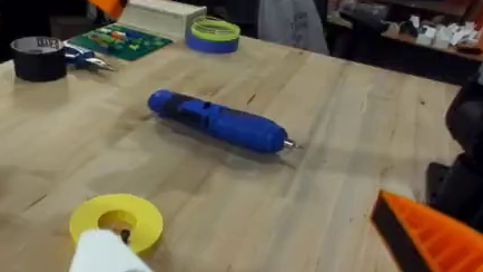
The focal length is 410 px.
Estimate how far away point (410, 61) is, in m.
1.60
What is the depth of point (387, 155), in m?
0.57
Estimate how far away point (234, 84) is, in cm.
73.3
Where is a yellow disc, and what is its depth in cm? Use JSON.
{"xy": [118, 212], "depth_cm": 40.4}
